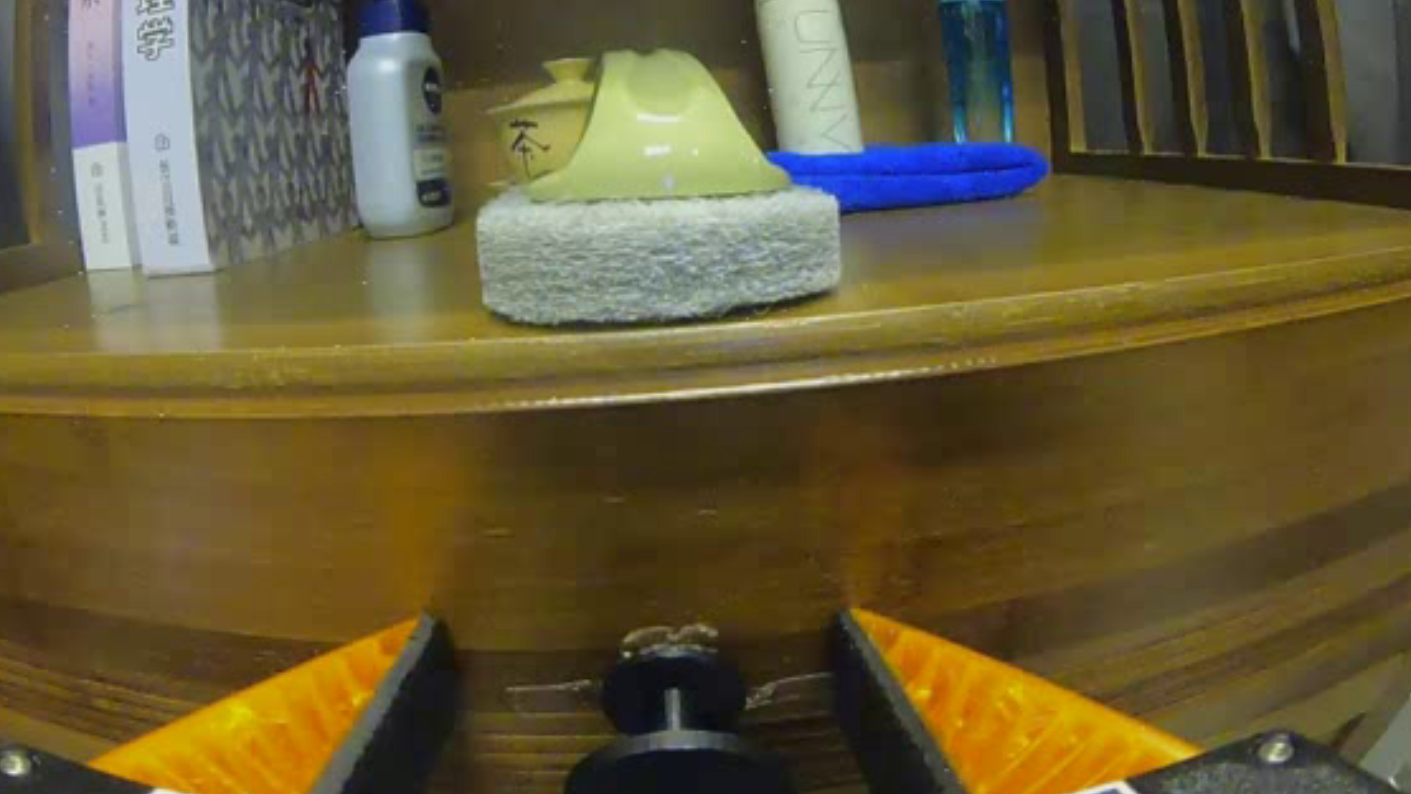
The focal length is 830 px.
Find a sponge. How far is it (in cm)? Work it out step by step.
Pixel: (587, 260)
Endpoints: (478, 256), (838, 256)
Apparent span = 838 - 478 = 360 px
Real span: about 7.0 cm
Depth = focal length * real span / apparent span = 830 * 7.0 / 360 = 16.1 cm
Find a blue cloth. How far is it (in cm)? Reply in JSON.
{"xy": [950, 171], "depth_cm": 32.3}
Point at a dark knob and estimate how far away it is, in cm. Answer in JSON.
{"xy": [678, 792], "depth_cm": 10.7}
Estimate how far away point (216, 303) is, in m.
0.206
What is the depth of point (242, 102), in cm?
31.0
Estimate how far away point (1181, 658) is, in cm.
14.7
